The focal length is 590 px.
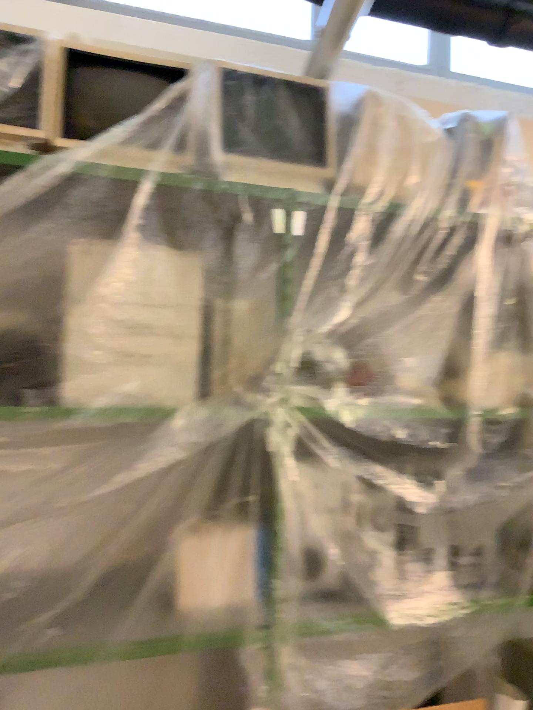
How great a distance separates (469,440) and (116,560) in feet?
3.60

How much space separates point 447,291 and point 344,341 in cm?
39

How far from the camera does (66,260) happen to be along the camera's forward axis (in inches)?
63.5

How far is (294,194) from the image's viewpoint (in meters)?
1.79

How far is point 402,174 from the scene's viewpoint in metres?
1.98

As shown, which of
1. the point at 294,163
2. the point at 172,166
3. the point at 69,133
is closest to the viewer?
the point at 69,133

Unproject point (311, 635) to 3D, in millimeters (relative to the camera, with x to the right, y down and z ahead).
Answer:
(136, 862, 1772)

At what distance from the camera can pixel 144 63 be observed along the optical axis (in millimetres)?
1879

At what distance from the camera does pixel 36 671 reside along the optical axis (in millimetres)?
1521

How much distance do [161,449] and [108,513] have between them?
280 millimetres

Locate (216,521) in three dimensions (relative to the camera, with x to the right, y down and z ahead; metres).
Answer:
(-0.17, 0.59, 2.00)

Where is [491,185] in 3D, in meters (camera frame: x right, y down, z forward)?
(0.75, -0.54, 1.97)

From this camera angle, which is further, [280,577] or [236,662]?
[280,577]

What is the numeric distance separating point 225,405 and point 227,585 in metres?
0.62

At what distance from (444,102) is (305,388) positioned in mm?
1482

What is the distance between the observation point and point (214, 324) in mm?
1745

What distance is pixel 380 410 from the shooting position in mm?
1859

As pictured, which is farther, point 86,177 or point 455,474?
point 455,474

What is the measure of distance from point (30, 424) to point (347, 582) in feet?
3.80

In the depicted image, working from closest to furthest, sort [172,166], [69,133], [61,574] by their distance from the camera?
[61,574], [69,133], [172,166]

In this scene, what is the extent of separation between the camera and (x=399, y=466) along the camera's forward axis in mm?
1812

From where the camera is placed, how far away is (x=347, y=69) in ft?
9.01

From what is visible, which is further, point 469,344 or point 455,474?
point 469,344
